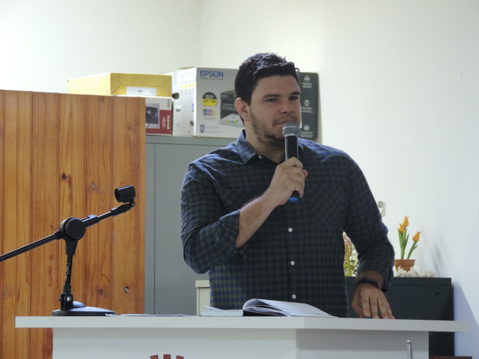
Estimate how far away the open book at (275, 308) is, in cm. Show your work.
Edges: (201, 314), (330, 314)
True size ≈ 35.3 cm
Apparent size = 330 - 201 = 129 px
Focal length ≈ 3080 px
Distance = focal length × true size / apparent size = 3080 × 35.3 / 129 = 842.8 cm
